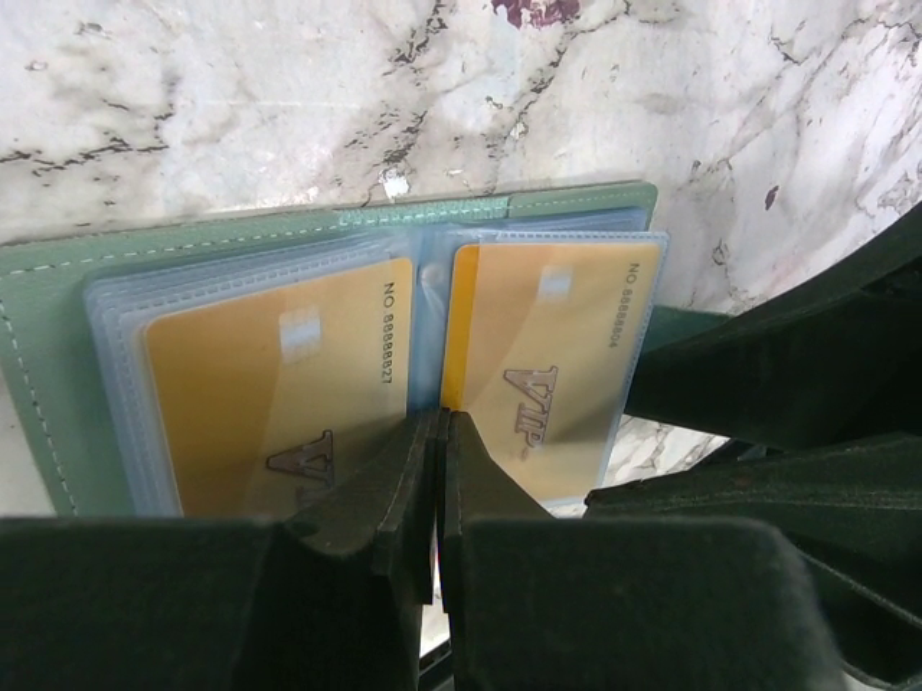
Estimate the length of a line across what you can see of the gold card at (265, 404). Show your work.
Actual size ≈ 5.2 cm
Edges: (163, 428), (407, 372)
Size in pixels = √((407 − 163)² + (428 − 372)²) = 250 px
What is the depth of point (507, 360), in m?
0.15
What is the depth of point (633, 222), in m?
0.17
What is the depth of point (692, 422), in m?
0.18
